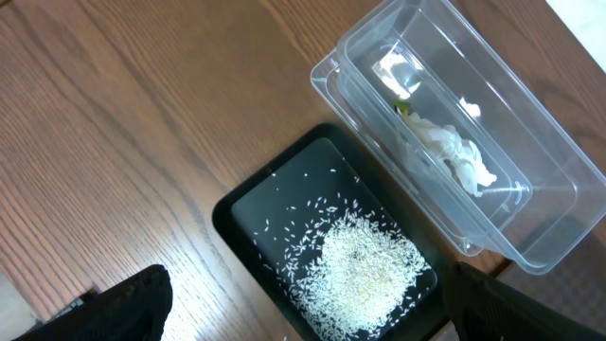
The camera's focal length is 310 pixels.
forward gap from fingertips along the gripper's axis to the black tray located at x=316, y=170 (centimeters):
28.9
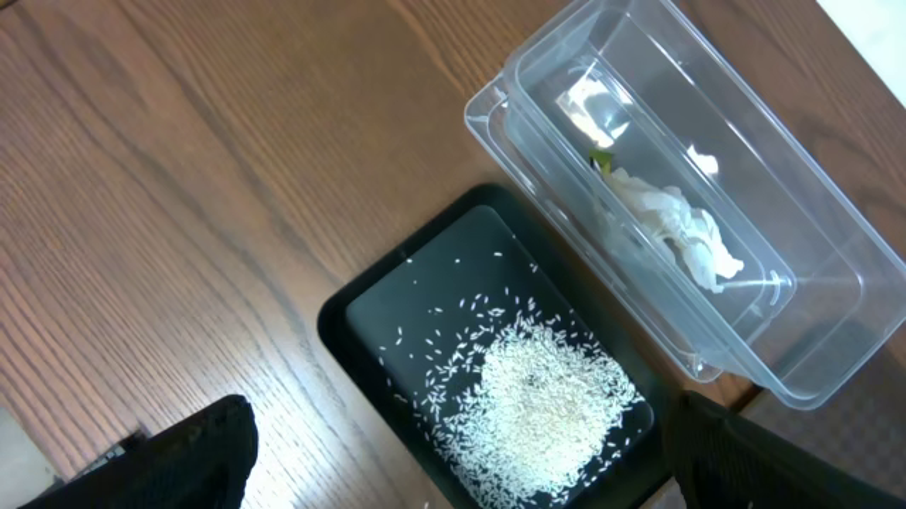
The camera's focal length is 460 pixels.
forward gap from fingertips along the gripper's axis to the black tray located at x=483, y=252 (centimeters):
29.0
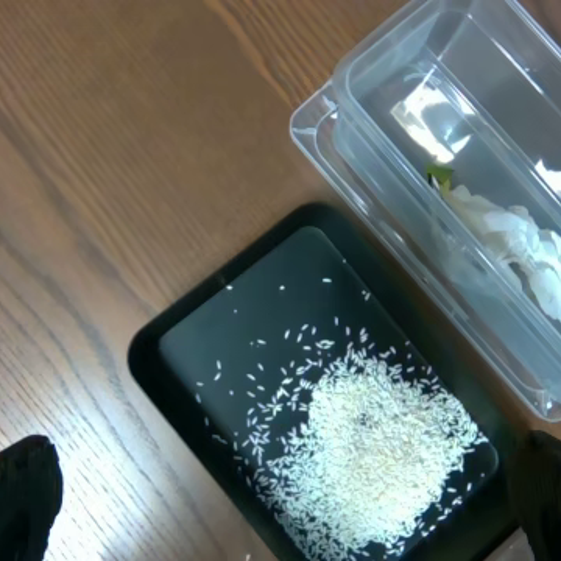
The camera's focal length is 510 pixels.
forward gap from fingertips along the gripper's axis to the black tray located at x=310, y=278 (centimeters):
29.0
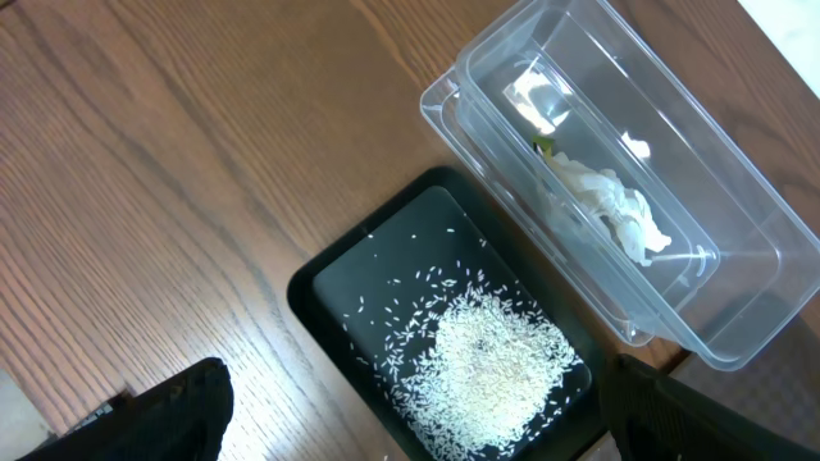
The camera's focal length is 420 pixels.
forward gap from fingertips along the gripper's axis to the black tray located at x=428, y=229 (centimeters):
28.9
